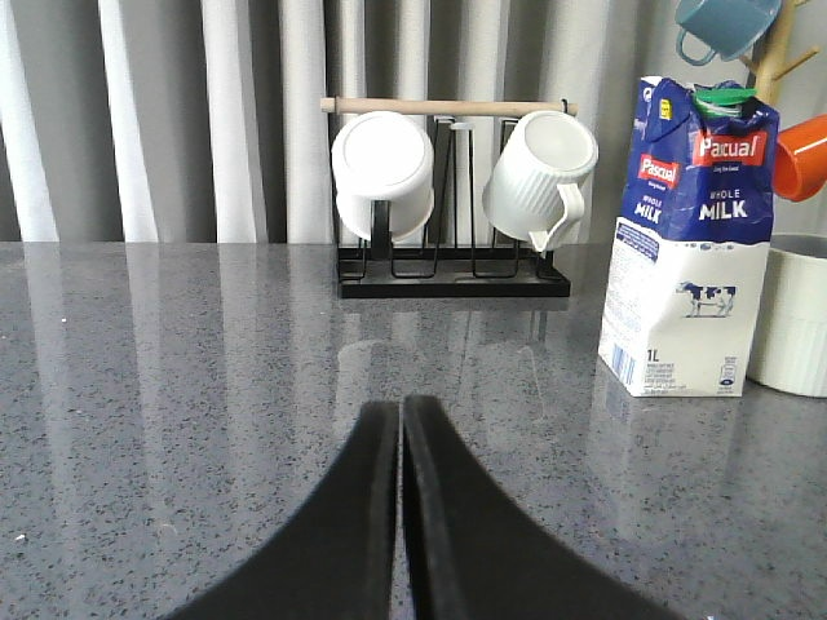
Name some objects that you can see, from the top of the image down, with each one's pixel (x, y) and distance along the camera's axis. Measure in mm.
wooden mug tree: [772, 65]; 636 mm
white curtain: [131, 120]; 694 mm
white mug: [381, 155]; 531 mm
orange mug: [800, 171]; 645 mm
white mug: [533, 193]; 547 mm
milk carton: [694, 225]; 375 mm
black dish rack: [377, 268]; 645 mm
white cylindrical container: [788, 354]; 421 mm

